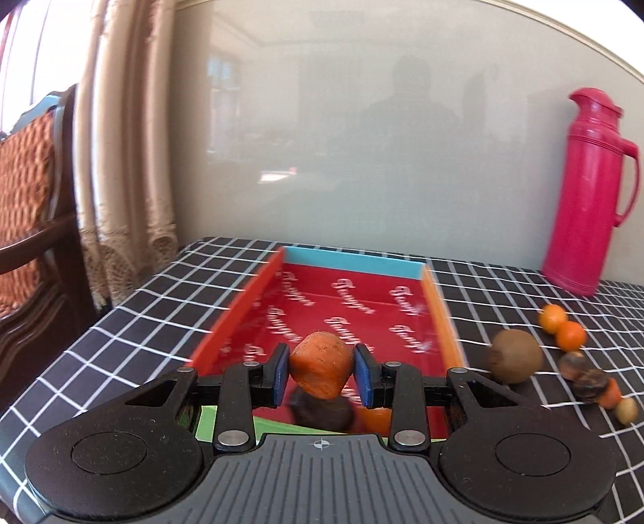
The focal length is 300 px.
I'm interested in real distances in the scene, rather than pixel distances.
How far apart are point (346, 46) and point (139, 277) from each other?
1.923 feet

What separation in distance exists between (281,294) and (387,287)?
122mm

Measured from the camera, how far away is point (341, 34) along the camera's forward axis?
15.85 inches

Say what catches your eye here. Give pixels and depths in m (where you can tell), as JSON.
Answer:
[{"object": "smooth orange fruit", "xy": [377, 417]}, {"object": "small yellowish ball", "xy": [626, 411]}, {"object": "blunt carrot chunk", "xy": [320, 365], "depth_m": 0.124}, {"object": "tray", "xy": [442, 318], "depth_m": 0.232}, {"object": "fuzzy brown kiwi", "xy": [514, 357], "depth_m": 0.208}, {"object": "orange wedge", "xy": [612, 393]}]

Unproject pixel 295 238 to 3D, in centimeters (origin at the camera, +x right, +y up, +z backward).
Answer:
(-5.1, 7.6, -57.1)

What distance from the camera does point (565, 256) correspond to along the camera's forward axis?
15.84 inches

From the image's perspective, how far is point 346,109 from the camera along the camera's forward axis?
1.518ft

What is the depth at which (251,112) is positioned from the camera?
48.6 cm

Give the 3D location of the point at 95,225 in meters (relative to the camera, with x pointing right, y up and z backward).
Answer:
(-0.427, 0.099, -0.444)

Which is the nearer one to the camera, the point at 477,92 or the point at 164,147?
the point at 477,92

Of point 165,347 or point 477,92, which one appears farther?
point 477,92

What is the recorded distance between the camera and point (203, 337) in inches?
10.67

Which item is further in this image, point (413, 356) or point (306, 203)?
point (306, 203)

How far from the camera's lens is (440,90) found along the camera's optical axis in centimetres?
41.9

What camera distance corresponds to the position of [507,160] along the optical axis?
0.443 meters

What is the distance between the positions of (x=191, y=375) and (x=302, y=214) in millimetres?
486

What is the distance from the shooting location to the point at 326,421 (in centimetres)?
16.3

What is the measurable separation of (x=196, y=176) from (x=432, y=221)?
471 mm
